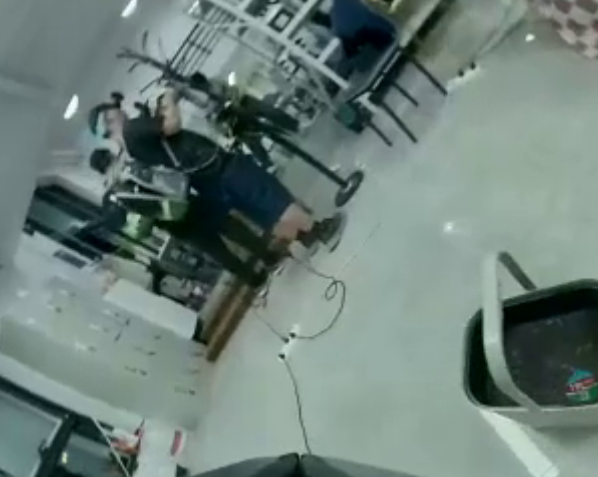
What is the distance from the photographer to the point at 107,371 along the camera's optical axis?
161.6 centimetres

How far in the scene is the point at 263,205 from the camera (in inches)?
54.56

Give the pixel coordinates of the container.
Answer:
(556, 347)

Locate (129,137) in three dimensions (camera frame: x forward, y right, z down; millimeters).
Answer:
(1217, -709, -454)

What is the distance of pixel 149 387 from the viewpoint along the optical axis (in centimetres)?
168.2

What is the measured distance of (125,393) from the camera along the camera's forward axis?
5.412ft

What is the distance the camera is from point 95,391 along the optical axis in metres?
1.60

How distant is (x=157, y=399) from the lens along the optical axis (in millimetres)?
1696

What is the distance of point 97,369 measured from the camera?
5.255 ft

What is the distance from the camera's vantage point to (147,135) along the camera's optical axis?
123.6 centimetres
